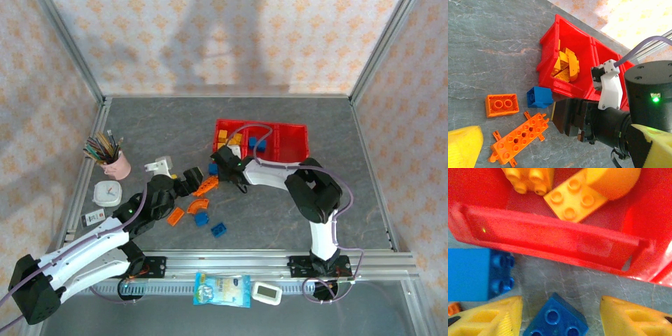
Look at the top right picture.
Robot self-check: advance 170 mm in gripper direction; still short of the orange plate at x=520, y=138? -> nope
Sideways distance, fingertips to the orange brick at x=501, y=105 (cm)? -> left by 8.3 cm
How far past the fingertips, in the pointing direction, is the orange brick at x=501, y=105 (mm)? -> ~123 mm
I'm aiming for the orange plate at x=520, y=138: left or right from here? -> left
